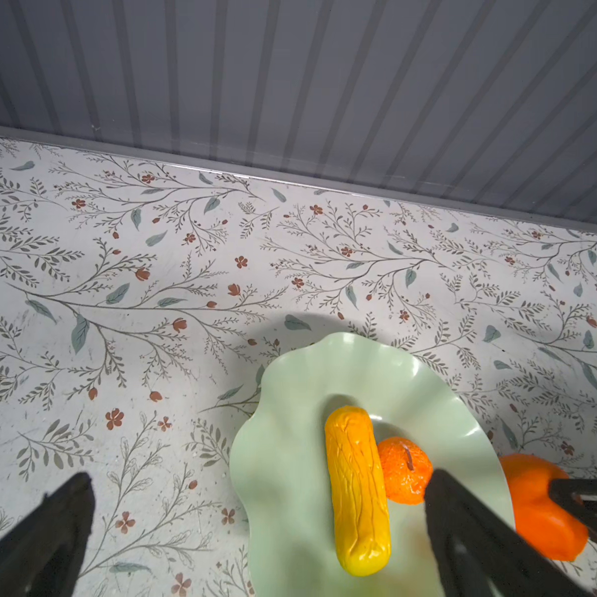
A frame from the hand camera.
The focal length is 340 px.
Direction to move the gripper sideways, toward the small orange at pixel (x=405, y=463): right.
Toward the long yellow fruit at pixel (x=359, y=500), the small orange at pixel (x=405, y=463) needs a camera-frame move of 44 millimetres left, 22 millimetres down and 14 millimetres back.
